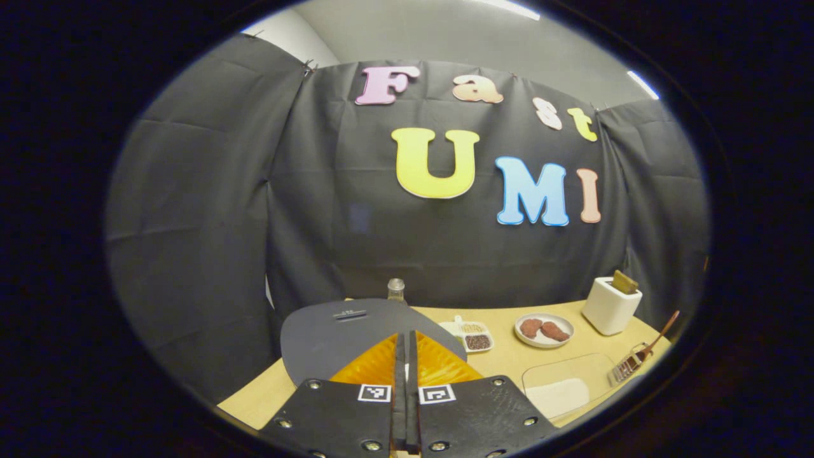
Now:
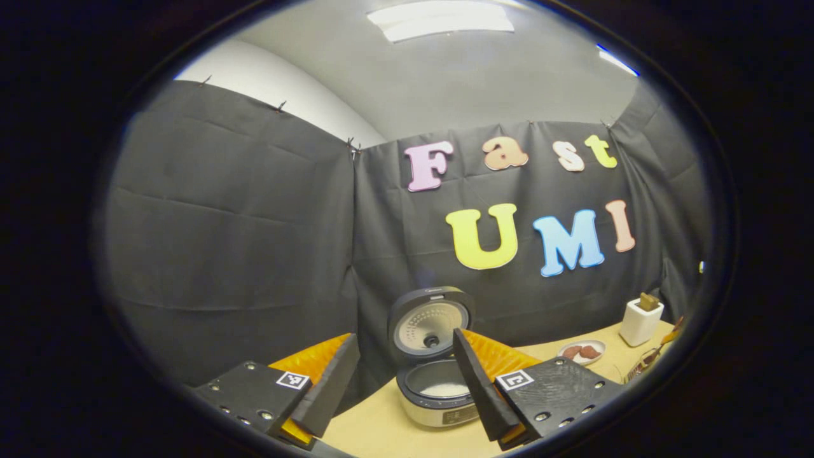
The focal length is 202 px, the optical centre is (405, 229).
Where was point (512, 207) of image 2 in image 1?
[475, 136]
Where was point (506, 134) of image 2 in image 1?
[484, 75]
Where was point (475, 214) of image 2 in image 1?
[429, 134]
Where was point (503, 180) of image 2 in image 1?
[470, 111]
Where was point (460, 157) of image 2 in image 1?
[425, 82]
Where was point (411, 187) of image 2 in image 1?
[358, 100]
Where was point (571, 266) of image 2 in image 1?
[532, 219]
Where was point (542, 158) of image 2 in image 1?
[518, 106]
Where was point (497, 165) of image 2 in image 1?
[466, 96]
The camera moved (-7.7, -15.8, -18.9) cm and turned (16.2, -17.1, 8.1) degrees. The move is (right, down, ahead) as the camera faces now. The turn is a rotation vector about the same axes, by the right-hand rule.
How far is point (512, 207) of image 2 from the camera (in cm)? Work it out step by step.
Same point in image 1: (475, 136)
Lens distortion: too large to triangulate
Depth ≈ 93.3 cm
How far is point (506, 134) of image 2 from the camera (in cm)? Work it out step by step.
Same point in image 1: (484, 75)
Lens distortion: too large to triangulate
Depth ≈ 109.4 cm
